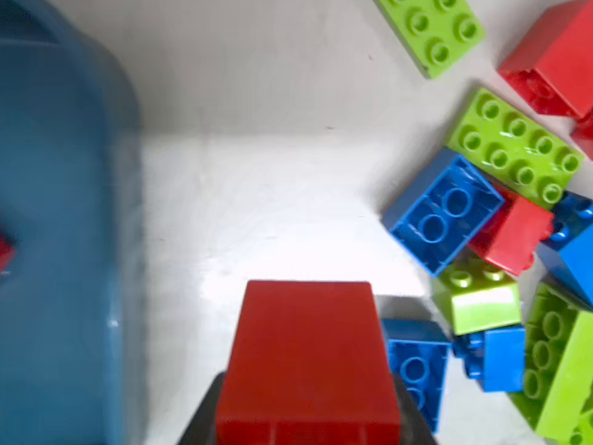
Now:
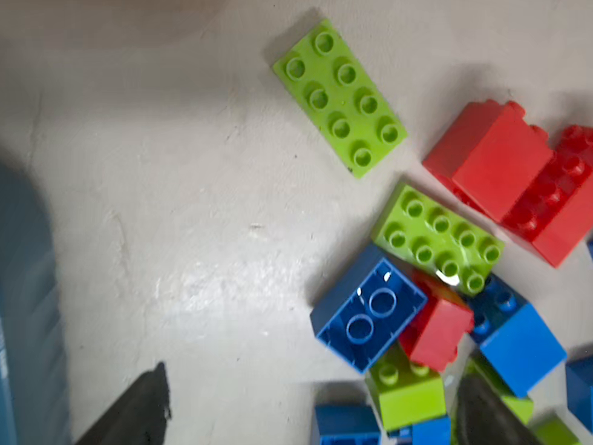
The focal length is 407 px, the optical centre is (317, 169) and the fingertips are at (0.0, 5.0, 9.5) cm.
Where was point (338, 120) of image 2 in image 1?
[417, 14]
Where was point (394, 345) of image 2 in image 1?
[466, 249]
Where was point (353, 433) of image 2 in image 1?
[421, 341]
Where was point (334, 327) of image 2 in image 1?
[407, 225]
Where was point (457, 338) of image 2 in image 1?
[533, 244]
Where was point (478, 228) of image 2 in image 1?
[556, 137]
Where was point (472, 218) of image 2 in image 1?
[549, 128]
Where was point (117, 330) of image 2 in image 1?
[193, 224]
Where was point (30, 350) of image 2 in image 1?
[123, 215]
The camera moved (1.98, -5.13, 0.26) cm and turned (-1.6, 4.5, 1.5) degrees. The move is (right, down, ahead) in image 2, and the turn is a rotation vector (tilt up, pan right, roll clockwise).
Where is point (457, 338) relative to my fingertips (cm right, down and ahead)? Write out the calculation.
In image 1: (533, 244)
Lens distortion: small
Corrected for the turn = (533, 244) rotated by (1.6, -4.5, -1.5) degrees = (494, 225)
Parallax in y = 225 - 338 = -113 px
Pixels from centre = 225 - 169 = 56 px
Depth = (focal length · move down - pixels from centre · move ahead) / parallax = (407 · (-5.13) - 56 · 0.26) / (-113) = (-2087.91 - 14.56) / (-113) = -2102.47 / (-113) = 18.6 cm
Right of the camera ≈ 6.4 cm
Down from the camera ≈ 7.3 cm
From the fingertips = (right, down, depth) - fingertips = (6.4, 7.3, 18.6) - (0.0, 5.0, 9.5) = (6.4, 2.3, 9.1) cm
Would closing now pinch that exact spot? no
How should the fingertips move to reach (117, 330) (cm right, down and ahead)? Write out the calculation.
In image 1: (193, 224)
Lens distortion: small
Corrected for the turn = (193, 224) rotated by (1.6, -4.5, -1.5) degrees = (159, 218)
Parallax in y = 218 - 330 = -112 px
Pixels from centre = 218 - 169 = 49 px
Depth = (focal length · move down - pixels from centre · move ahead) / parallax = (407 · (-5.13) - 49 · 0.26) / (-112) = (-2087.91 - 12.74) / (-112) = -2100.65 / (-112) = 18.8 cm
Right of the camera ≈ -9.2 cm
Down from the camera ≈ 7.0 cm
From the fingertips = (right, down, depth) - fingertips = (-9.2, 7.0, 18.8) - (0.0, 5.0, 9.5) = (-9.2, 2.0, 9.3) cm
Would closing now pinch that exact spot? no
